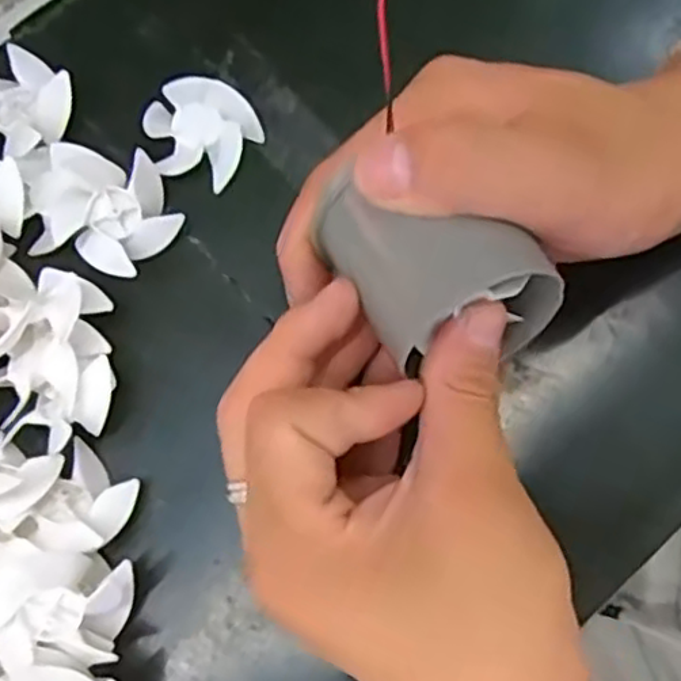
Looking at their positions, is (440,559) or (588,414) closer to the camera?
(440,559)

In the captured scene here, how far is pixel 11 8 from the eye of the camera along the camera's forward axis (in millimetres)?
325

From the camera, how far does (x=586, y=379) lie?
0.283m

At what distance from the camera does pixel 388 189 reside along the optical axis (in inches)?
7.98

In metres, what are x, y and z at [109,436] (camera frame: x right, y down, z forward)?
(-0.080, 0.033, 0.285)

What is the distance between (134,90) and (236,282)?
8.5 centimetres

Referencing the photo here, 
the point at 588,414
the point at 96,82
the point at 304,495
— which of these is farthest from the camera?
the point at 96,82

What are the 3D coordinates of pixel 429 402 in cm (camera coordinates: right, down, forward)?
(2.4, 1.6, 21.4)

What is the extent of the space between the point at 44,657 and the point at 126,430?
0.078 meters

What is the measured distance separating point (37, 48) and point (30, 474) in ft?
0.543

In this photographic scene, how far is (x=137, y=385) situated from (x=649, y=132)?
0.610 ft

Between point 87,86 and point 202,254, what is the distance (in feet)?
0.262

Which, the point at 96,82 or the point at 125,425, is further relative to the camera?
the point at 96,82

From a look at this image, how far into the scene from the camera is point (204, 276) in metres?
0.300

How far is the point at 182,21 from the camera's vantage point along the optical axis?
1.040 feet

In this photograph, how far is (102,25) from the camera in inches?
12.54

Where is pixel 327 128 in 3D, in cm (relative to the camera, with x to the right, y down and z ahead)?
(-0.5, -8.1, 31.3)

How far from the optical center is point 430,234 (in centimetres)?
20.7

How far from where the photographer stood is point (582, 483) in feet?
0.907

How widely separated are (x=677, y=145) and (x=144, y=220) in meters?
0.178

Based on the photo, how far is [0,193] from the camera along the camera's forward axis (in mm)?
285

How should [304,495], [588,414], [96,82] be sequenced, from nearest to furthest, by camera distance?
[304,495] → [588,414] → [96,82]

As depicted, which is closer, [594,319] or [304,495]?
[304,495]
